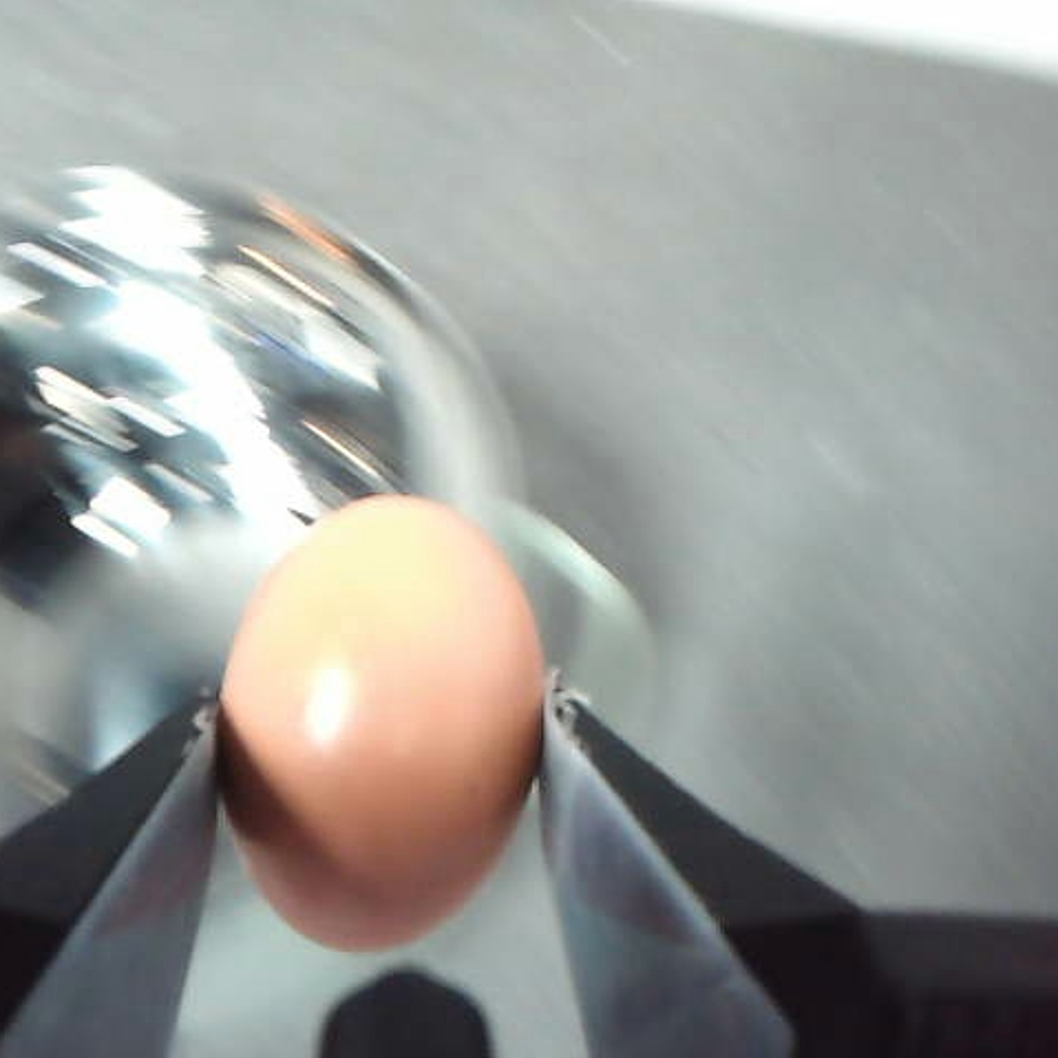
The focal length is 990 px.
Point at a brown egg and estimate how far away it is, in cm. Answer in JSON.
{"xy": [383, 683], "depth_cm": 10.9}
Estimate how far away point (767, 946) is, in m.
0.072
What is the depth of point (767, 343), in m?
0.427
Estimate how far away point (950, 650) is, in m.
0.350
